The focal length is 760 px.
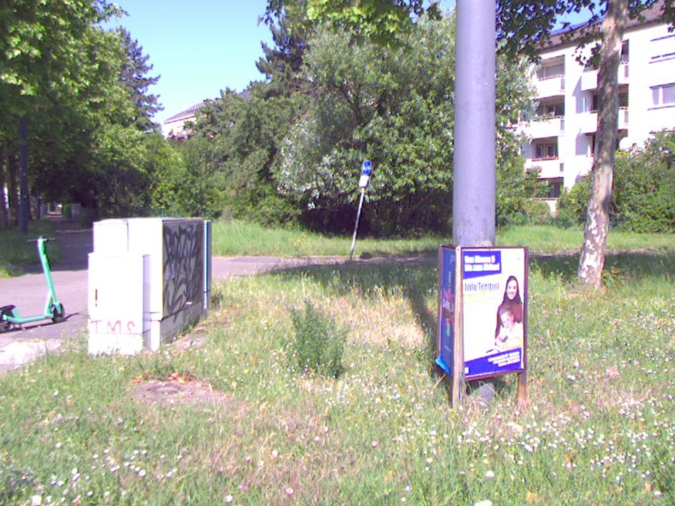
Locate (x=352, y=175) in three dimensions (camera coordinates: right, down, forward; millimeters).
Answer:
(532, -2827, 28830)

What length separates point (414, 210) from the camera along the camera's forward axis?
3055 centimetres

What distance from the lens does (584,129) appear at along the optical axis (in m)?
52.5

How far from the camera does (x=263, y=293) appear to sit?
1298cm

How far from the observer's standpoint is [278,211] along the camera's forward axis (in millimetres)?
34777

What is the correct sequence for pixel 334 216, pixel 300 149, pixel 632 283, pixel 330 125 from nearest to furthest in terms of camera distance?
pixel 632 283 → pixel 330 125 → pixel 300 149 → pixel 334 216

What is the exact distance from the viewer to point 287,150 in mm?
30202

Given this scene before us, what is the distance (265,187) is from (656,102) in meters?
26.3

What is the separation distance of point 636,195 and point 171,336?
30.9 m

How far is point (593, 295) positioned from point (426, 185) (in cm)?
1795

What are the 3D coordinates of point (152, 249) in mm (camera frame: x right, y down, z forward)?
(-2077, -43, 8500)

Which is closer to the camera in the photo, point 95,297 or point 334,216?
point 95,297

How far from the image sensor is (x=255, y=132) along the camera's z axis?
35245 mm

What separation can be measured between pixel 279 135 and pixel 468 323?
3034 centimetres

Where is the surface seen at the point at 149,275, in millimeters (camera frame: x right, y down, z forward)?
(-2068, 229, 8328)

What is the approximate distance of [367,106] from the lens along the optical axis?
28357 mm

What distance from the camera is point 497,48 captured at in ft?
17.8

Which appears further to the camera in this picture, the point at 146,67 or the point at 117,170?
the point at 146,67

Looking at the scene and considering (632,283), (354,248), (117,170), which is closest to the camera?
(632,283)

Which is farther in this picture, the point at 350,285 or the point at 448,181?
the point at 448,181

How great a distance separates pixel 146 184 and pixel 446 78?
23.6 m

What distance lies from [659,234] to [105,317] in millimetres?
30410

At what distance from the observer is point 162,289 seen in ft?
28.0
